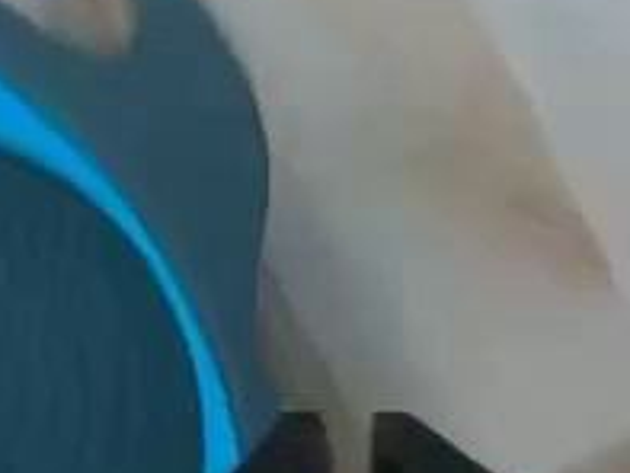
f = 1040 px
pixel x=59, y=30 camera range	9.6 in
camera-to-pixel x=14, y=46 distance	6.3 in
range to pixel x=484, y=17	8.9 in
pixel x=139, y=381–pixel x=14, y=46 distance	4.0 in
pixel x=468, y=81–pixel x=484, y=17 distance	0.5 in
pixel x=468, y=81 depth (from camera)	9.0 in
